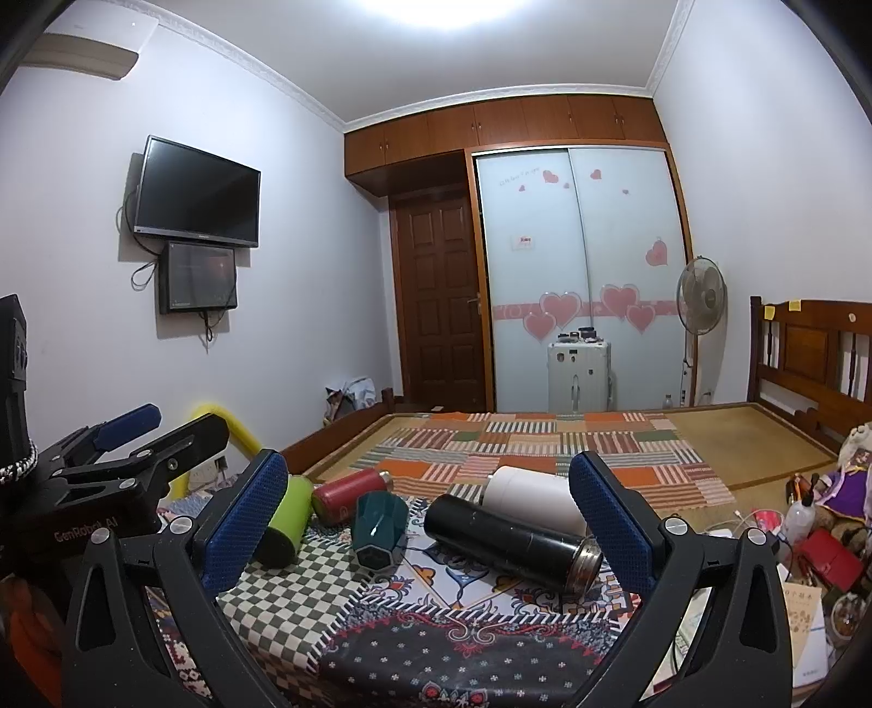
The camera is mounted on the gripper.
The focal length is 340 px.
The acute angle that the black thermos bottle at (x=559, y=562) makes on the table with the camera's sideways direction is 42 deg.
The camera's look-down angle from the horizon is 5 deg.
